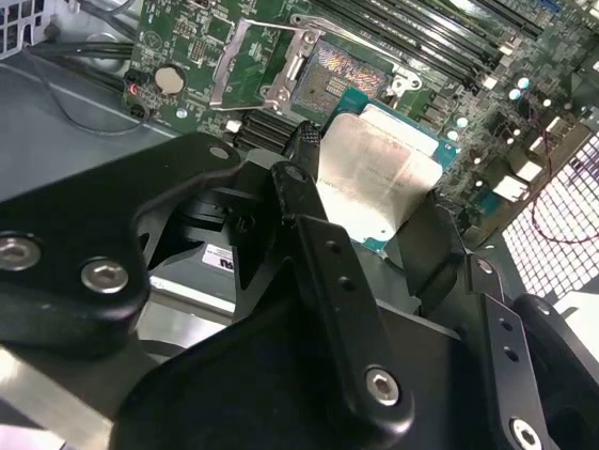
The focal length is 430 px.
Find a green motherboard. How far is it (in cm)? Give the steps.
Pixel: (468, 42)
Opposite edges: (127, 80), (570, 80)
Apparent span = 570 − 127 = 443 px
Physical span ≈ 31.4 cm
Depth = focal length × physical span / apparent span = 430 × 31.4 / 443 = 30.5 cm
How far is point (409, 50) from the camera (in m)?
0.292
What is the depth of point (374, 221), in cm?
15.4
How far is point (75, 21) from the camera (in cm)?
30.3
